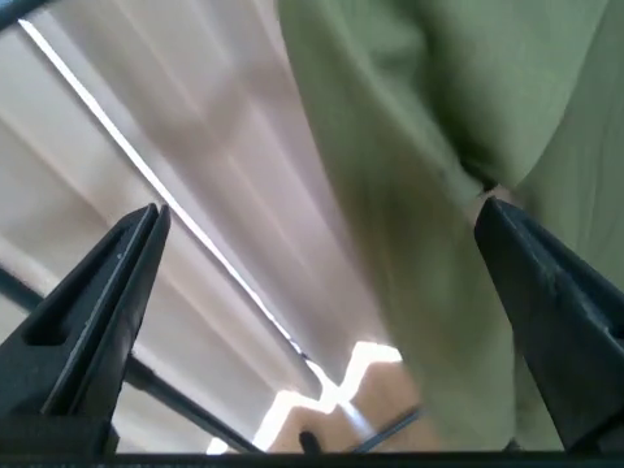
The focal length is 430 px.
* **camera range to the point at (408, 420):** 1.04 metres
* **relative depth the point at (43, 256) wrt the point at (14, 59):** 0.15 metres
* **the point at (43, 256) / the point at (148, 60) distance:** 0.33 metres
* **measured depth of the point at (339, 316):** 0.95 metres
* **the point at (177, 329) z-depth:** 0.79 metres
